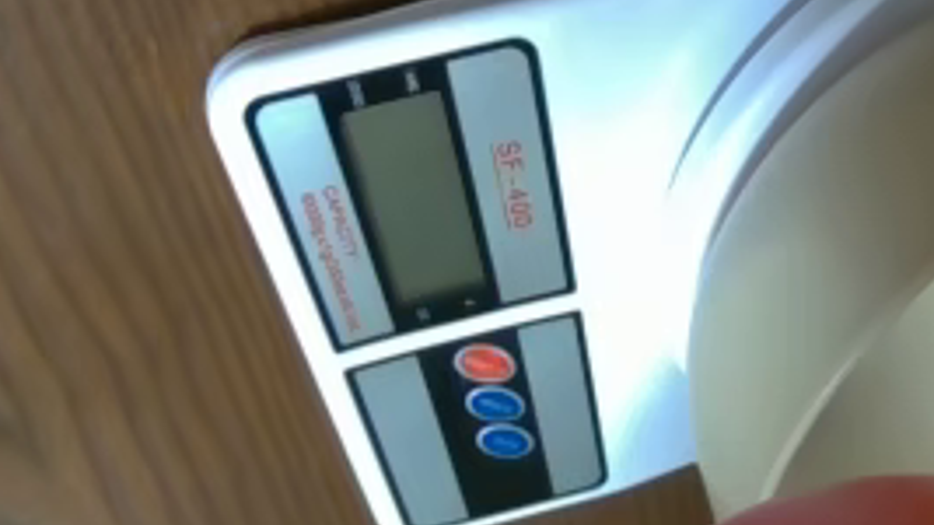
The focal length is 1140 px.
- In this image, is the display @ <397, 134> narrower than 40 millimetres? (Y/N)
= Y
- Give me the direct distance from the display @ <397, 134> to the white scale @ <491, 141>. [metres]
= 0.019
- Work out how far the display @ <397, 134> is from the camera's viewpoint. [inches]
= 8.6
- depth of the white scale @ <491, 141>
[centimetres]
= 22.4
